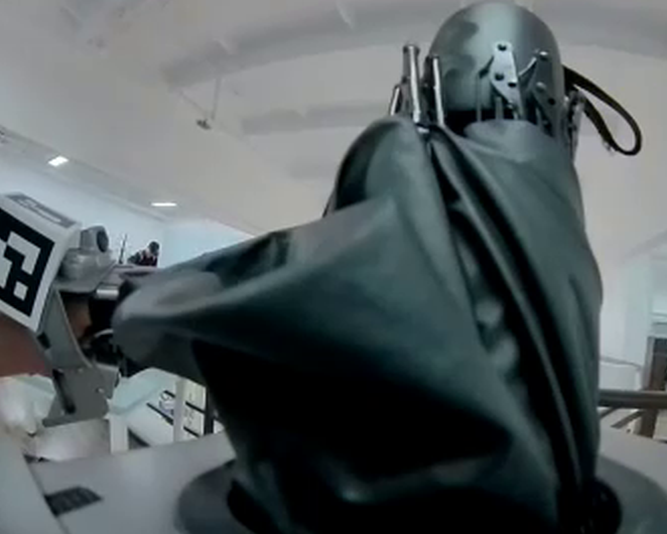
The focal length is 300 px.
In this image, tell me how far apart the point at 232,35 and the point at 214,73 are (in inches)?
27.20

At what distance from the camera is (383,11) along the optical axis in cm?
199.2

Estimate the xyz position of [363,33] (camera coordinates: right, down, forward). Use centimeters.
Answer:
(14.3, -204.0, 228.7)

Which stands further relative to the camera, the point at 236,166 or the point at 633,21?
the point at 236,166

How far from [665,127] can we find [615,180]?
48.88 inches

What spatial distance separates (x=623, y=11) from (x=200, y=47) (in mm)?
3884

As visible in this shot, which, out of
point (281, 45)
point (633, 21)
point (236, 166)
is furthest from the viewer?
point (236, 166)

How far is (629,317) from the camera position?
7.765 feet

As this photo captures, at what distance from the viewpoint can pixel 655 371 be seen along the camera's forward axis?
1.50 m

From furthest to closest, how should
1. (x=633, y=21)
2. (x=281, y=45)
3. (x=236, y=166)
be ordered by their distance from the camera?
(x=236, y=166) → (x=281, y=45) → (x=633, y=21)

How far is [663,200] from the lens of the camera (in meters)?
1.40

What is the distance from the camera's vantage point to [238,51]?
2852 mm

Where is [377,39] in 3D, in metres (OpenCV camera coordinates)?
(0.274, -2.016, 2.312)

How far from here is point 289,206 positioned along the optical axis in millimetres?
5772

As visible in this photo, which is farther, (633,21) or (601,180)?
(601,180)

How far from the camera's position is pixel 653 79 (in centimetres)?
135.9

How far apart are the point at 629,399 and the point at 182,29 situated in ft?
14.52

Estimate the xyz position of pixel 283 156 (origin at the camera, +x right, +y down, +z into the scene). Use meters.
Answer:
(-0.901, -1.844, 5.124)

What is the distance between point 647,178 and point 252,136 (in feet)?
16.84

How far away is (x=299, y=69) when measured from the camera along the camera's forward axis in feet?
9.85

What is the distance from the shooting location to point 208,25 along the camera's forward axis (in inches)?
100.32

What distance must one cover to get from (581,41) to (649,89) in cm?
97.8
